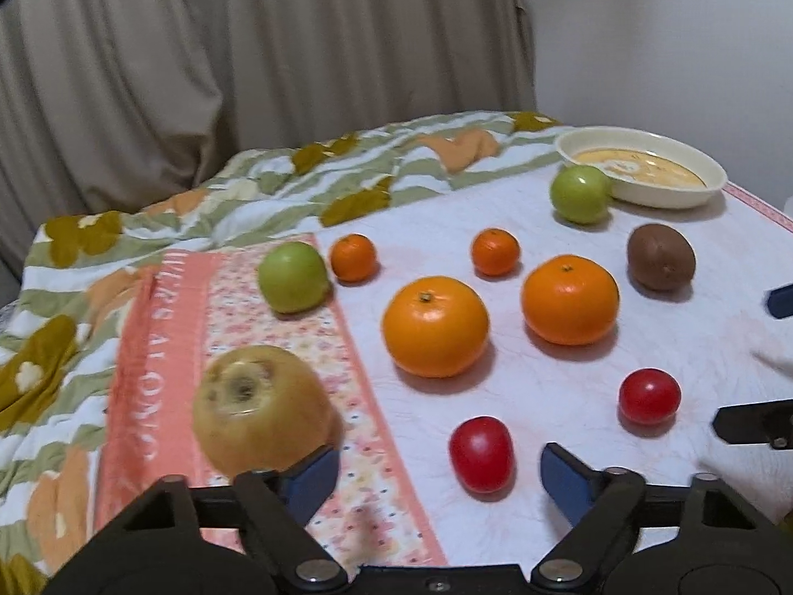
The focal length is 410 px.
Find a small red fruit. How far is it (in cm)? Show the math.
Position in the image: (481, 445)
Edge pixels: (475, 418), (488, 493)
Span in the image = √((488 - 475)² + (493 - 418)²) = 76 px
Actual span ≈ 3.4 cm
Distance from the camera = focal length · actual span / span in the image = 410 · 3.4 / 76 = 18.3 cm
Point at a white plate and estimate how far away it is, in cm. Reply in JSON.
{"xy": [585, 138], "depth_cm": 43.3}
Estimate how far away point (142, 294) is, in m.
0.307
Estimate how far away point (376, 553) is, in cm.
16.9
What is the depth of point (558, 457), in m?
0.129
